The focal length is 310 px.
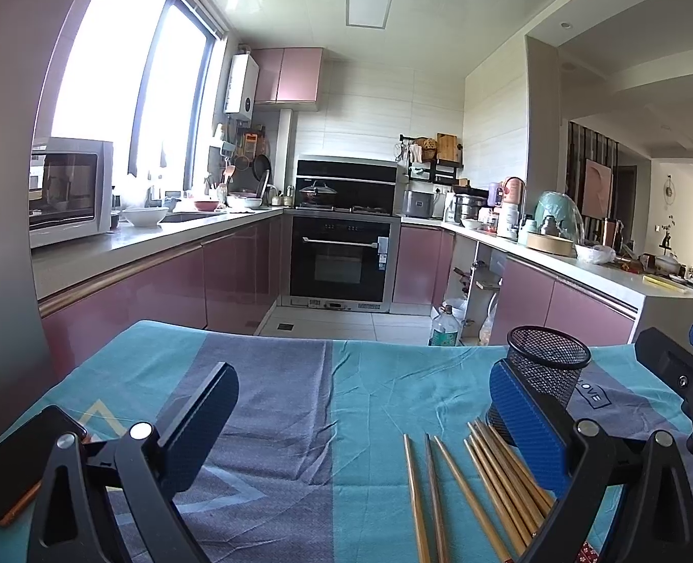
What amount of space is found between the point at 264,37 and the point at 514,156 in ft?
7.195

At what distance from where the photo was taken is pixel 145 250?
0.629 m

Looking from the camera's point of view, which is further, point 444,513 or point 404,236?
point 404,236

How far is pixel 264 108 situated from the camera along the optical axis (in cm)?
249.0

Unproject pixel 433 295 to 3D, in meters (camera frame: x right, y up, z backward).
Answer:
(0.681, -0.109, -2.403)

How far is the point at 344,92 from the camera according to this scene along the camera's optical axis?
2.526 meters

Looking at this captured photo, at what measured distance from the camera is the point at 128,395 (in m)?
0.207

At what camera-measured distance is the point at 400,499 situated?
15.5 centimetres

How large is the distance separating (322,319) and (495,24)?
8.199 ft

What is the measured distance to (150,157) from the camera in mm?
1143

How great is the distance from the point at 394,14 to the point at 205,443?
2.429 metres

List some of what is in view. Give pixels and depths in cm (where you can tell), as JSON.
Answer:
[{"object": "teal-and-grey tablecloth", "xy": [278, 404], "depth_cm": 23.9}, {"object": "phone", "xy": [19, 461]}, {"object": "chopsticks", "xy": [471, 500], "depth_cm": 14.9}]

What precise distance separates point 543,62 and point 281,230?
2211 mm

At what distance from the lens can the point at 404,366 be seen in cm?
31.4

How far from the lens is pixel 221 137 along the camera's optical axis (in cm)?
201.3

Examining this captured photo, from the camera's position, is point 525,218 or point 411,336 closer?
point 525,218

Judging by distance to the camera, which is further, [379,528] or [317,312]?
[317,312]

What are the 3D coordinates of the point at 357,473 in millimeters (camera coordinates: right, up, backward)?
(5, -124, -176)
